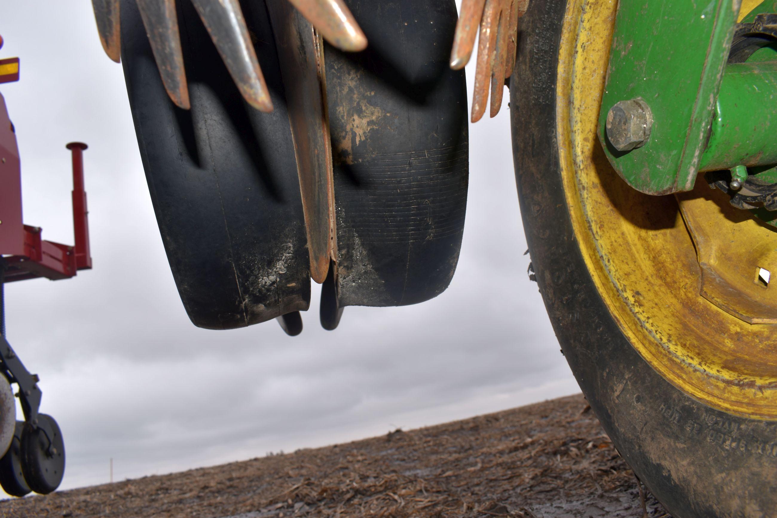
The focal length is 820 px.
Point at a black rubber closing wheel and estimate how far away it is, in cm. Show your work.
Position in the image: (43, 457)
Edge pixels: (41, 414), (43, 494)
Apparent size = sqrt((43 - 41)**2 + (494 - 414)**2) = 80 px
Physical size ~ 26.4 cm
Distance = focal length * physical size / apparent size = 820 * 26.4 / 80 = 270.6 cm
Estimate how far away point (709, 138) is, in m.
1.130
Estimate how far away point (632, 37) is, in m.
1.166
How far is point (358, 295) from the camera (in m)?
1.576
